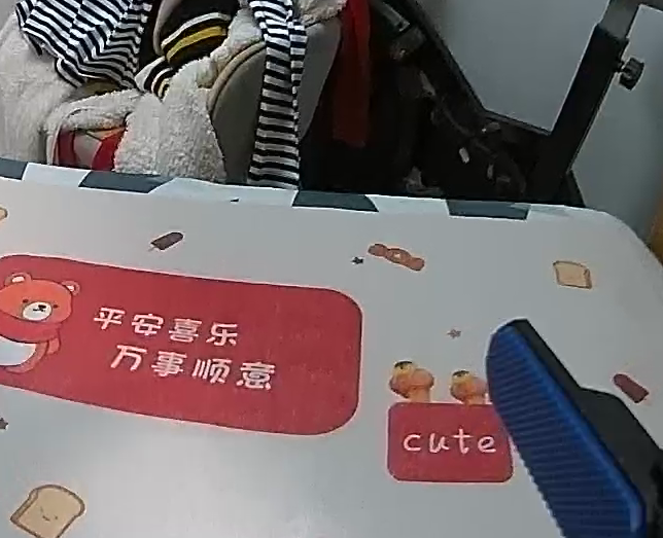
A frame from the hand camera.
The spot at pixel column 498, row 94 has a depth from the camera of 1451 mm.
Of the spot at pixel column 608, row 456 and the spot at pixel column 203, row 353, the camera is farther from the spot at pixel column 203, row 353.
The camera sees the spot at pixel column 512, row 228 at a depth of 714 mm.
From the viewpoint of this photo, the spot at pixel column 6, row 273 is 584 mm away.
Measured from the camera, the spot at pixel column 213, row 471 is 433 mm away.
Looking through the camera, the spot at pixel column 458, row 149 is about 1053 mm away.
